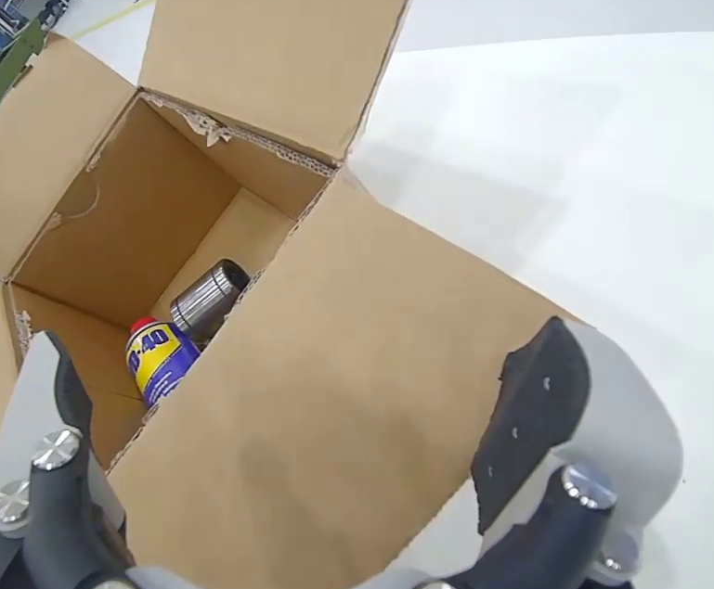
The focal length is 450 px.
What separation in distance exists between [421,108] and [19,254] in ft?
1.308

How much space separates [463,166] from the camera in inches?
14.74

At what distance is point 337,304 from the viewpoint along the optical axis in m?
0.178

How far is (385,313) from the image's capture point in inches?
6.57

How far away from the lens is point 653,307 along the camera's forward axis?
26.8 cm

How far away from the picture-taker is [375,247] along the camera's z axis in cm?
17.9

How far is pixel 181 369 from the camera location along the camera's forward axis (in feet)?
1.160

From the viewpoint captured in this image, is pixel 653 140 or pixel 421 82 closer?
pixel 653 140

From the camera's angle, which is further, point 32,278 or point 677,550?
point 32,278

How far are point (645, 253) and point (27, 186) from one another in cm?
50.1

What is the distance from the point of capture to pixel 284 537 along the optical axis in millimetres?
151

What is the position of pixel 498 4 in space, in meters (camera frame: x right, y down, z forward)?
(0.413, -0.868, 1.385)

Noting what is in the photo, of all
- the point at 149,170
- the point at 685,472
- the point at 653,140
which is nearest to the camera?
the point at 685,472

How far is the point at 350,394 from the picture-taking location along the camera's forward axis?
0.161 meters

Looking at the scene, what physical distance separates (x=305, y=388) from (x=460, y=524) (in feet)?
0.544

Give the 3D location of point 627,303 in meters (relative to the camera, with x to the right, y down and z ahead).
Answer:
(0.154, 0.006, 0.276)

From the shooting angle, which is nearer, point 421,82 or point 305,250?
point 305,250

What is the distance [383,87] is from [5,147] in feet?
1.260

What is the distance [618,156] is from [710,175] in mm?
54

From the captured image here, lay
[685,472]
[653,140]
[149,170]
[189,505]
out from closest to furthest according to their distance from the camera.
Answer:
[189,505], [685,472], [653,140], [149,170]

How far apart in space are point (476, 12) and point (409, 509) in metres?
1.622

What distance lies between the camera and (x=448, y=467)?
0.138 metres

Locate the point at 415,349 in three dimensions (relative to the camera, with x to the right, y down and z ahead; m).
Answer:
(0.018, 0.019, 0.157)
